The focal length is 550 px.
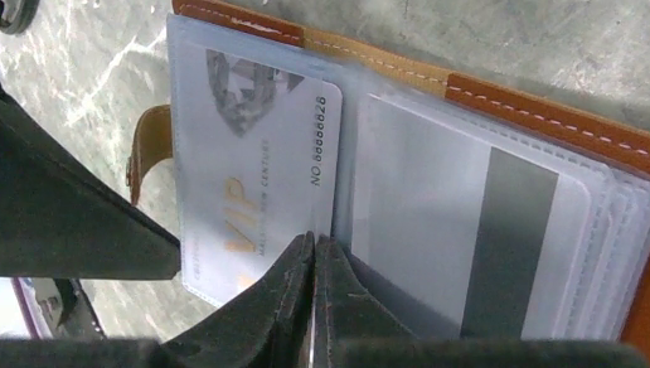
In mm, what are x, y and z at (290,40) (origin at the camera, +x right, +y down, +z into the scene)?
(-9, -36, 139)

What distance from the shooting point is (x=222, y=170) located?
0.161m

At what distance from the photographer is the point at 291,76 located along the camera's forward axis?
0.134m

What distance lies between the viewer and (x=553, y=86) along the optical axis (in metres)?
0.097

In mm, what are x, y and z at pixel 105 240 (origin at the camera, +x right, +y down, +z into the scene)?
(-73, 19, 184)

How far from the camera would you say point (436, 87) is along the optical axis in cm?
11.1

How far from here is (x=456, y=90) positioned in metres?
0.108

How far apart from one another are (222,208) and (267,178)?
0.077 ft

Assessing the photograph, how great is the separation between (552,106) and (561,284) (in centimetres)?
3.1

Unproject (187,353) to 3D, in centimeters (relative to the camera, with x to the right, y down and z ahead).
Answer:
(-1.8, 2.2, 7.2)

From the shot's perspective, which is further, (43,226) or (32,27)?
(32,27)

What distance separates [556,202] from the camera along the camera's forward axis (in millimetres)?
88

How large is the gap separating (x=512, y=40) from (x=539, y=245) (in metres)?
0.038

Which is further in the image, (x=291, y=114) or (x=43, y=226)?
(x=43, y=226)

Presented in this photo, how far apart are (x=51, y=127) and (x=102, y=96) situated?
0.095m

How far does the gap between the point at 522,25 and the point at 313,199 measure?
69 millimetres

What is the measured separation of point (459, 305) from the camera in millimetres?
110

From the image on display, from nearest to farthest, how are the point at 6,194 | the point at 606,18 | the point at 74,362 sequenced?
the point at 74,362 < the point at 606,18 < the point at 6,194

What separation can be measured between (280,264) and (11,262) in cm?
11.4

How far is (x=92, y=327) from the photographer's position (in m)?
0.376

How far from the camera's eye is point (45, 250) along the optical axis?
182mm

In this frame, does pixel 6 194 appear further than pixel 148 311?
No

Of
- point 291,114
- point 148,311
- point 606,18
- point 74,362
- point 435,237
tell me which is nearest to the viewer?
point 74,362
